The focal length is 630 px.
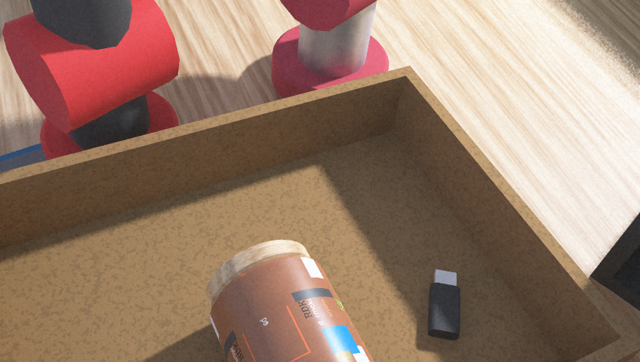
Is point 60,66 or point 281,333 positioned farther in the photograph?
point 60,66

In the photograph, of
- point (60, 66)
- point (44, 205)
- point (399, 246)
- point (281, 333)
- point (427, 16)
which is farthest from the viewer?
point (427, 16)

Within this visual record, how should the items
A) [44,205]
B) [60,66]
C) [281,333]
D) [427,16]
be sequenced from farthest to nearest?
[427,16], [44,205], [60,66], [281,333]

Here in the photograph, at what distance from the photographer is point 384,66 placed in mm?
639

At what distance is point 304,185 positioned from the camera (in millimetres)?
571

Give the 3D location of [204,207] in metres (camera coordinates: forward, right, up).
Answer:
(0.545, -0.099, -0.023)

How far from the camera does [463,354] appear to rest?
48.0 centimetres

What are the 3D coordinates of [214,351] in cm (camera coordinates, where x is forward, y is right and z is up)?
(46.3, -7.7, -12.4)

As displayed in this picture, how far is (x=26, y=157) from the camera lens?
1.853 ft

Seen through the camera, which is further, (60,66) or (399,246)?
(399,246)

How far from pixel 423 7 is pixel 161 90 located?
1.105 ft

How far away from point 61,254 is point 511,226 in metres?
0.35

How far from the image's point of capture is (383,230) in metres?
0.55

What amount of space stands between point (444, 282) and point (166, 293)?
0.22 m

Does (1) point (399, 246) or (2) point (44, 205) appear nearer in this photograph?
(2) point (44, 205)

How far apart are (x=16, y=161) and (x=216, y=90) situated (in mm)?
198

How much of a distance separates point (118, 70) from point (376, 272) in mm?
254

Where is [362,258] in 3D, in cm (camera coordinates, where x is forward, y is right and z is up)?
(52.7, 3.5, -6.4)

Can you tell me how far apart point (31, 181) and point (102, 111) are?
2.84 inches

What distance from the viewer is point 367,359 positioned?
0.40m

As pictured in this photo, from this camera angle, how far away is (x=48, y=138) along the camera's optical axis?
1.758ft

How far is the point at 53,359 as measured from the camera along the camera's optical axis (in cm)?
44.7

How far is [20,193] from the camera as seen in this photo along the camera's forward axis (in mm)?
466
